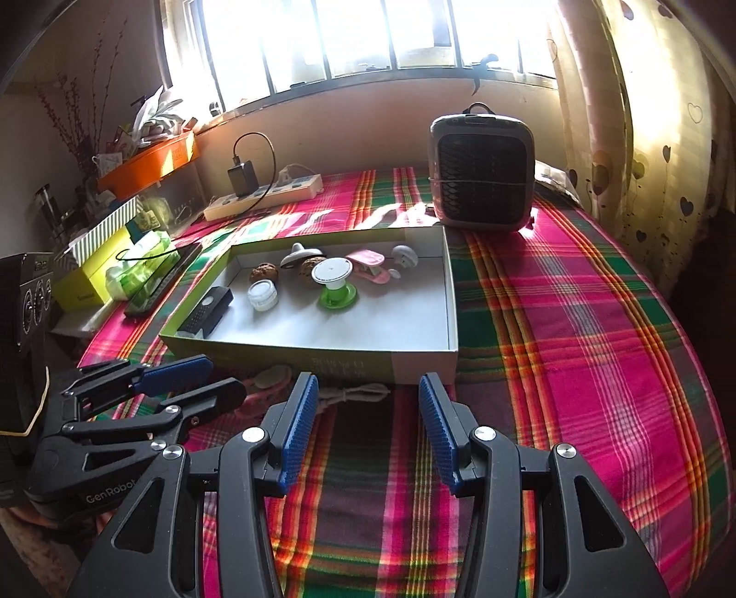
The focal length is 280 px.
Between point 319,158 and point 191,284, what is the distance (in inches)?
16.32

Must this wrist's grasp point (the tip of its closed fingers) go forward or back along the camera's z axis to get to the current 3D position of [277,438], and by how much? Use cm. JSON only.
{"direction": "back", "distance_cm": 5.3}

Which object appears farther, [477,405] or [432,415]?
[477,405]

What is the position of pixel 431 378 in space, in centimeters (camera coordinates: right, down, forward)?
(2.7, 2.8, 11.1)

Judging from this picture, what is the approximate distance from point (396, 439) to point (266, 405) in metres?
0.086

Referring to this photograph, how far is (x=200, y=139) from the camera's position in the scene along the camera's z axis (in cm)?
54.0

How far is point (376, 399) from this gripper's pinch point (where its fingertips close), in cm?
4.6

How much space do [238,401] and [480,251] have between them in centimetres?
25.6

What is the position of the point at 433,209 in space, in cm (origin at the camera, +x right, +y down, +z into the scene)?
(8.9, -12.9, 34.8)

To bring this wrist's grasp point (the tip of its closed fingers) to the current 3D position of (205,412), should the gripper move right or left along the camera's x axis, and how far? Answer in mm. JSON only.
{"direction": "left", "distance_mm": 83}

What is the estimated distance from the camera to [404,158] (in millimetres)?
549

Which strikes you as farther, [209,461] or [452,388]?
[452,388]

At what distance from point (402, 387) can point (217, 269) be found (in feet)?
0.764

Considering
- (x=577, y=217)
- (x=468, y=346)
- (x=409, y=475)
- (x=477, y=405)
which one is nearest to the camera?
(x=409, y=475)

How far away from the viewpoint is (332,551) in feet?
0.351

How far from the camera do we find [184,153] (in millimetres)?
488

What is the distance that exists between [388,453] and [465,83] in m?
0.634

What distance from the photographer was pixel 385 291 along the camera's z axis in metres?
0.248

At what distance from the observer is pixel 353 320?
22.9cm

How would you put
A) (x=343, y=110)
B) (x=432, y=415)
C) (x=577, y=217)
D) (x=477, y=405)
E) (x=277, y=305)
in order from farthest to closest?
1. (x=343, y=110)
2. (x=577, y=217)
3. (x=277, y=305)
4. (x=477, y=405)
5. (x=432, y=415)

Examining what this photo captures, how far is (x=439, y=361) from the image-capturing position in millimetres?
156

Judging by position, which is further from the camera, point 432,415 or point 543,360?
point 543,360

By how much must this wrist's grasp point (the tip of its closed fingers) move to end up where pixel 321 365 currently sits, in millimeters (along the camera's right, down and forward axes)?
(-29, 0, 46)

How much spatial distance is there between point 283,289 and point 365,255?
0.091m

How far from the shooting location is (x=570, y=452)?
61mm

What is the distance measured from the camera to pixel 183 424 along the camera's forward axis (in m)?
0.107

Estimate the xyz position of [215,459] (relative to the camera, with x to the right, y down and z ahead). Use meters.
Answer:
(-0.046, 0.046, 0.068)
